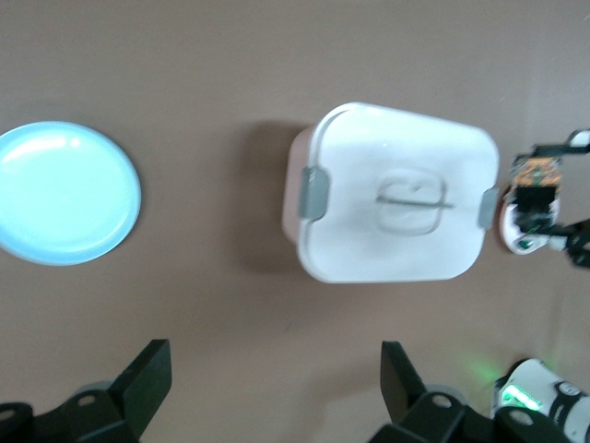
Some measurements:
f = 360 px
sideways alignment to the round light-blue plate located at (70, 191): Left: 294 millimeters.
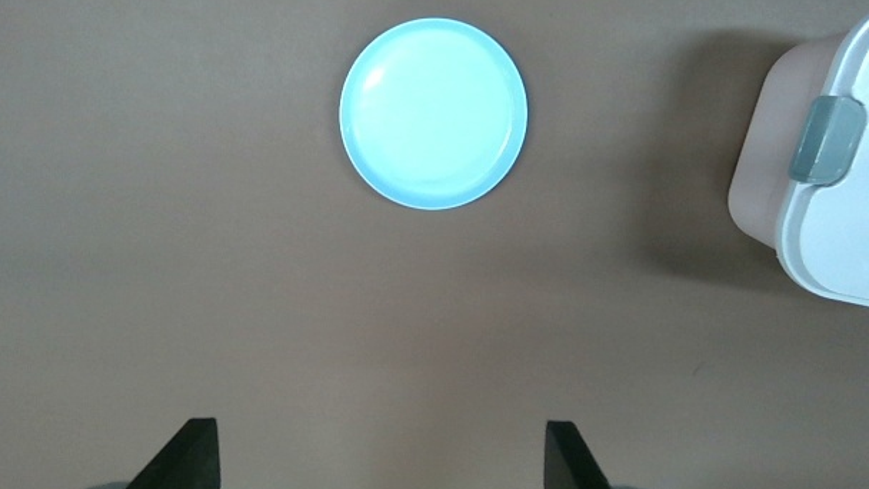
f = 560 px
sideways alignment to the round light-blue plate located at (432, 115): Right: 26 millimeters.
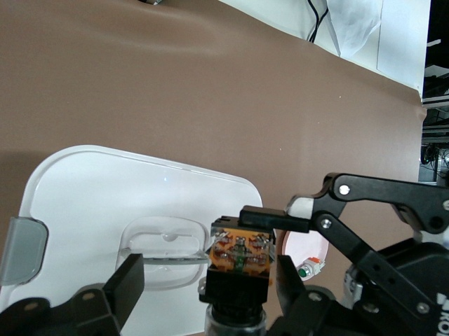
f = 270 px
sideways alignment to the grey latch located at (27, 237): Left: 186 millimeters.
